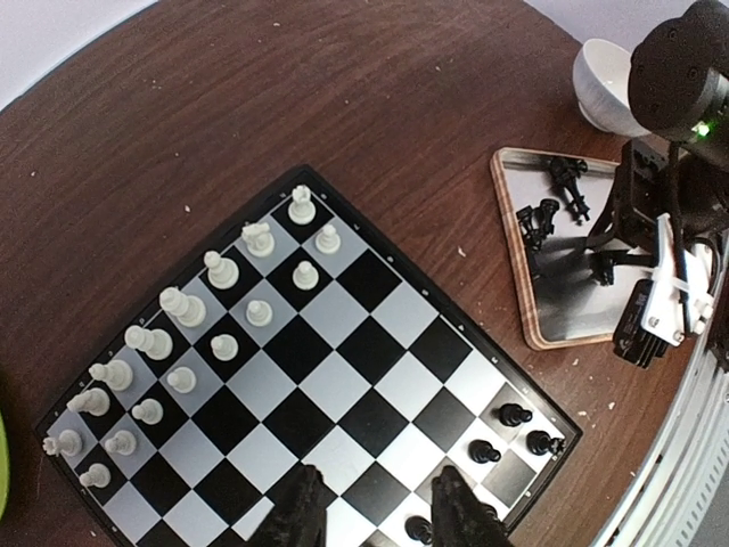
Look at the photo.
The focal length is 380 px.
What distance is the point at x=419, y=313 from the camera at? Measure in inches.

approx. 9.6 in

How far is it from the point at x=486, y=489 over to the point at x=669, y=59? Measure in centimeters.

approx. 25.9 cm

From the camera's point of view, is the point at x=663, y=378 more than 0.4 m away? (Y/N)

N

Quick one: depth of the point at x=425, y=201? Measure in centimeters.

approx. 28.7 cm

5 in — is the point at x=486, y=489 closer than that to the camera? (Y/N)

N

